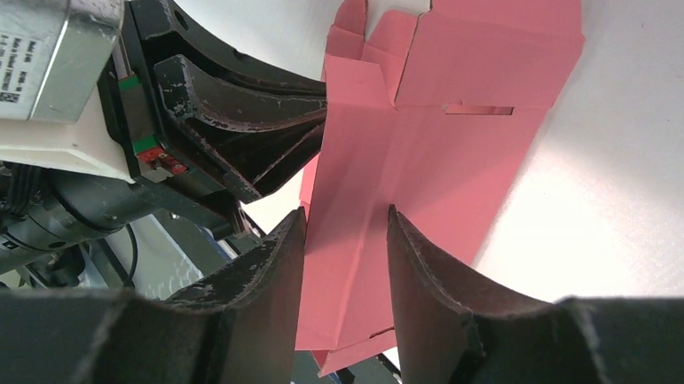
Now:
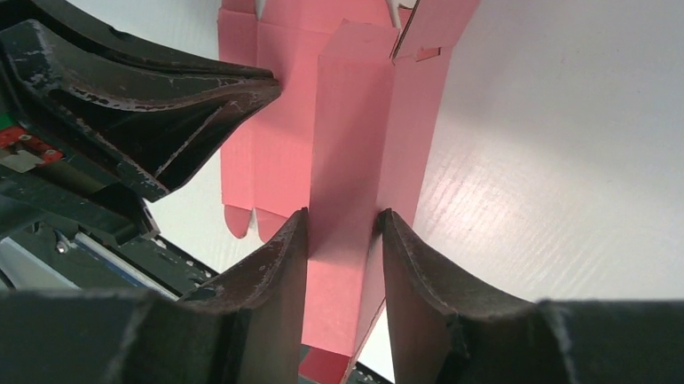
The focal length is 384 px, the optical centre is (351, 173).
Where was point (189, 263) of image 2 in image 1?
hidden
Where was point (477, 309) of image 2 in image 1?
on the gripper
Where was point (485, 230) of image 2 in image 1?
hidden
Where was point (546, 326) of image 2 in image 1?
on the gripper
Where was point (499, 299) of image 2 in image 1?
on the gripper
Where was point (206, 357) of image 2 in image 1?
on the gripper
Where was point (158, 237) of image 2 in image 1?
[251, 223]
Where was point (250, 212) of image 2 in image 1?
hidden
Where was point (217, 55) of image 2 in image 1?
[324, 70]
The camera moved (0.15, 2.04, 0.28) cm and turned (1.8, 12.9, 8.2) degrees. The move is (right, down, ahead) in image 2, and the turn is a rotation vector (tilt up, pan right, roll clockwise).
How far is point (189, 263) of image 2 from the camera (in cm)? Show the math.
In image 1: hidden, so can't triangulate
Depth: about 30.3 cm
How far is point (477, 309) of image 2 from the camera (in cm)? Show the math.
In image 1: it moves with the camera, so can't triangulate
Depth: about 3.9 cm
